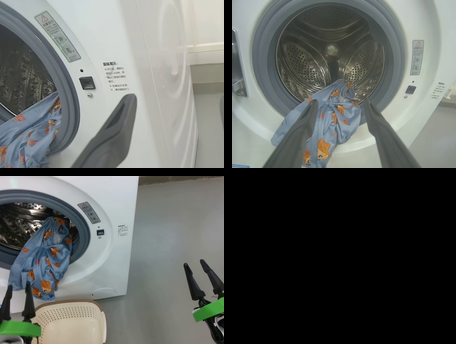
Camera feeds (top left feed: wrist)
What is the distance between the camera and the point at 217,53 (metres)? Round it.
1.15 metres
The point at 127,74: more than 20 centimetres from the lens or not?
yes
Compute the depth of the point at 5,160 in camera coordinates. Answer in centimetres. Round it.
50 centimetres
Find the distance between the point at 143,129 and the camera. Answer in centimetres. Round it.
34 centimetres
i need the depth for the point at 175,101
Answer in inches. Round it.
19 inches
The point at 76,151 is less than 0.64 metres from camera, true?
yes
